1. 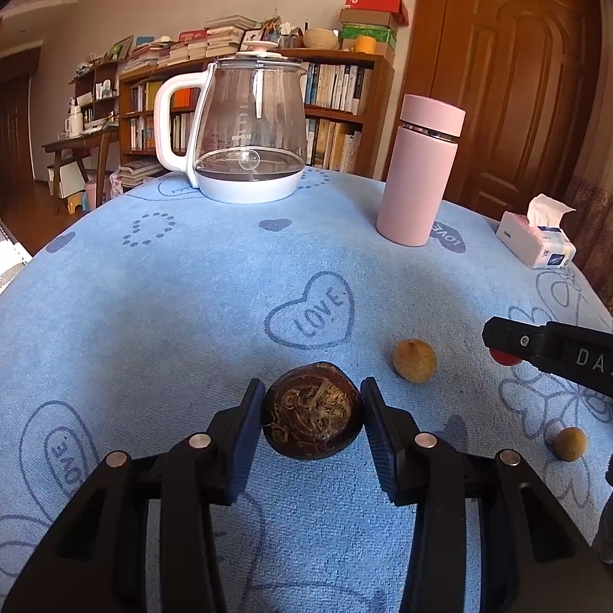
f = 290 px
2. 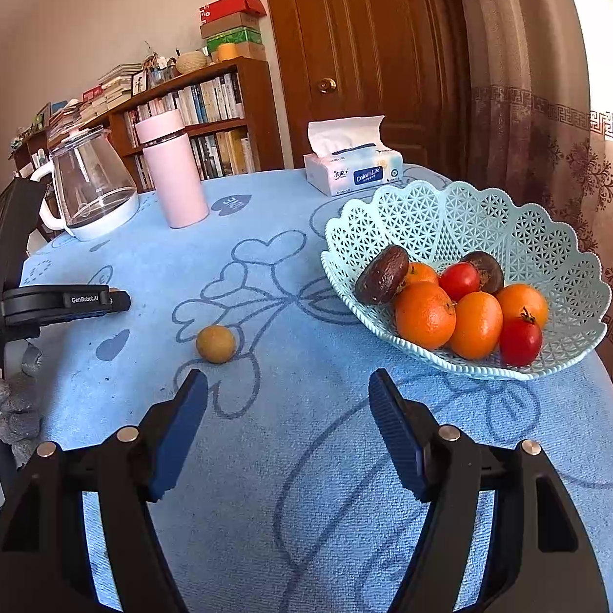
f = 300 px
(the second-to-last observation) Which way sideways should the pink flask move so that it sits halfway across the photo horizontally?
left
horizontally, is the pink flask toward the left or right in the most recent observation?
left
